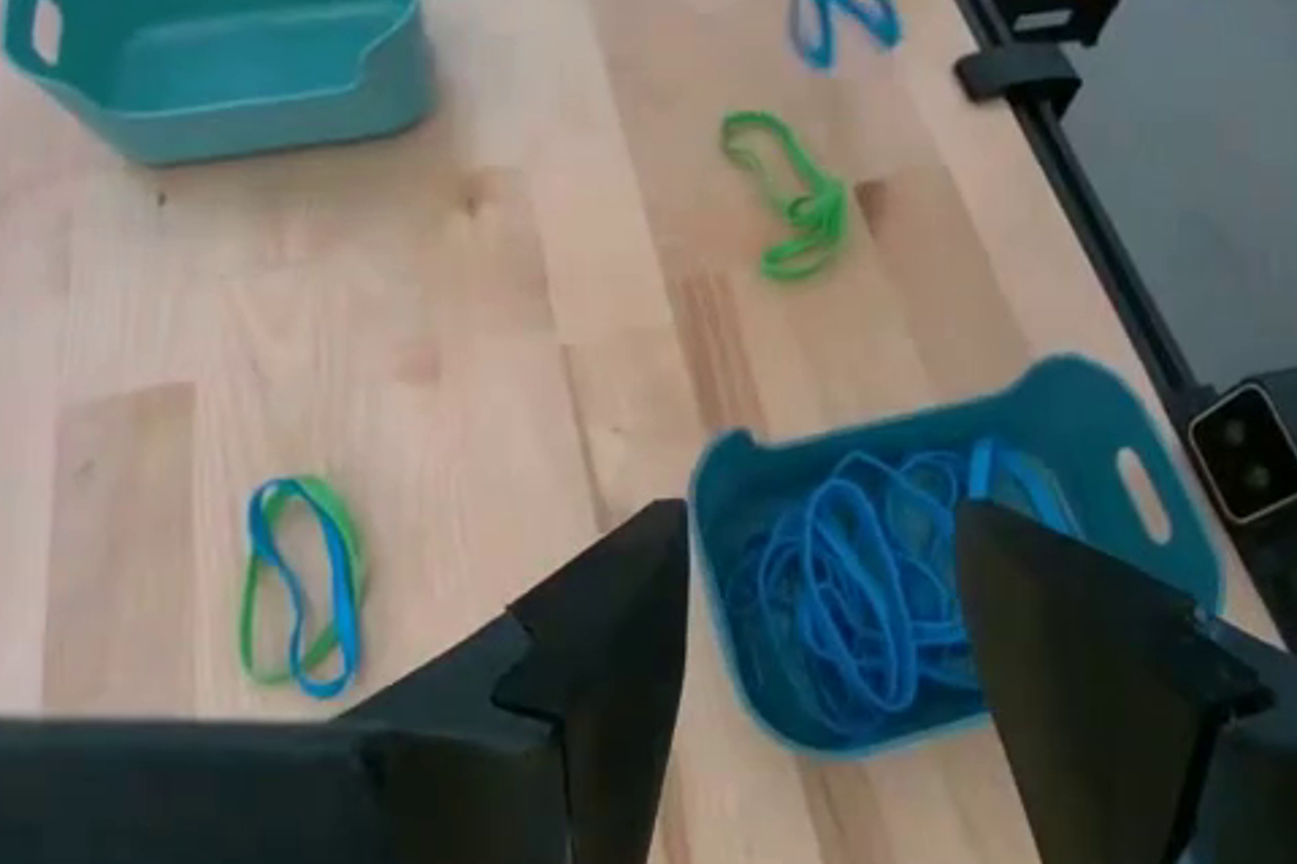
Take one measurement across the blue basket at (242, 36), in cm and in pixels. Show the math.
Actual size ~ 15.5 cm
Opposite edges: (4, 35), (423, 35)
Apparent size = 423 - 4 = 419 px
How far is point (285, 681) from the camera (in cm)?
29.1
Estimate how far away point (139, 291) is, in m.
0.352
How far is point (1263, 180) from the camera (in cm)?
148.1
